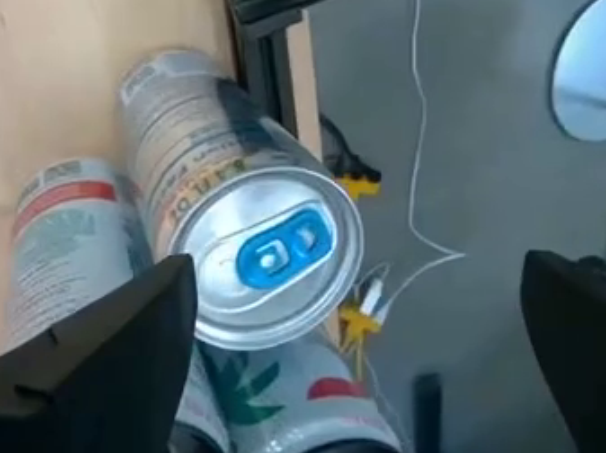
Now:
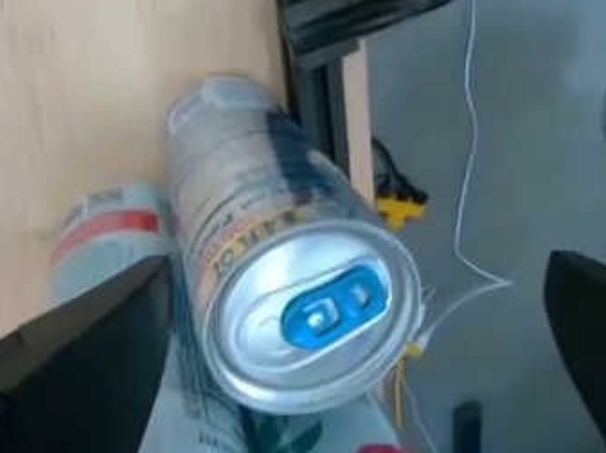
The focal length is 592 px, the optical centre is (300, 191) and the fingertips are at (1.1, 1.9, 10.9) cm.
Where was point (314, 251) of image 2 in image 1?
[263, 196]
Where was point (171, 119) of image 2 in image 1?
[123, 90]
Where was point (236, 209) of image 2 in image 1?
[190, 162]
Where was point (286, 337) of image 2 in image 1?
[241, 278]
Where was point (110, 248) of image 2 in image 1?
[70, 217]
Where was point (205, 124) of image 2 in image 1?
[157, 92]
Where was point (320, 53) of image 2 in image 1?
[265, 23]
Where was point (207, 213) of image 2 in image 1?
[163, 168]
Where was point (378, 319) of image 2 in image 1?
[325, 259]
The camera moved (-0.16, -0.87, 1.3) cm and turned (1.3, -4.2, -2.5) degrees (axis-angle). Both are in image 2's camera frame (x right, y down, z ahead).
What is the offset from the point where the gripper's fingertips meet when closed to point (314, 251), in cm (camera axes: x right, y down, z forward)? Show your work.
Same point in image 1: (263, 196)
Lens distortion: small
Without the rotation = (263, 196) rotated by (-1.3, 4.2, 2.5) degrees = (306, 209)
Shift in y = 209 - 251 = -42 px
Pixels from centre = 209 - 191 = 18 px
Depth = (focal length · move down - pixels from centre · move ahead) / shift = (592 · (-0.87) - 18 · 1.3) / (-42) = (-515.04 - 23.4) / (-42) = -538.44 / (-42) = 12.8 cm
Right of the camera = (x - centre x) · depth / focal length = (314 - 300) · 12.8 / 592 = 0.3 cm
Down from the camera = (y - centre y) · depth / focal length = (251 - 191) · 12.8 / 592 = 1.3 cm
From the fingertips = (right, down, depth) - fingertips = (0.3, 1.3, 12.8) - (1.1, 1.9, 10.9) = (-0.8, -0.6, 1.9) cm
Between the fingers? no
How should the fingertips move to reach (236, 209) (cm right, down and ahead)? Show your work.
Same point in image 1: (190, 162)
Lens distortion: small
Without the rotation = (190, 162) rotated by (-1.3, 4.2, 2.5) degrees = (235, 172)
Shift in y = 172 - 209 = -37 px
Pixels from centre = 172 - 191 = -19 px
Depth = (focal length · move down - pixels from centre · move ahead) / shift = (592 · (-0.87) - (-19) · 1.3) / (-37) = (-515.04 - (-24.7)) / (-37) = -490.34 / (-37) = 13.3 cm
Right of the camera = (x - centre x) · depth / focal length = (236 - 300) · 13.3 / 592 = -1.4 cm
Down from the camera = (y - centre y) · depth / focal length = (209 - 191) · 13.3 / 592 = 0.4 cm
From the fingertips = (right, down, depth) - fingertips = (-1.4, 0.4, 13.3) - (1.1, 1.9, 10.9) = (-2.5, -1.5, 2.4) cm
Between the fingers? no
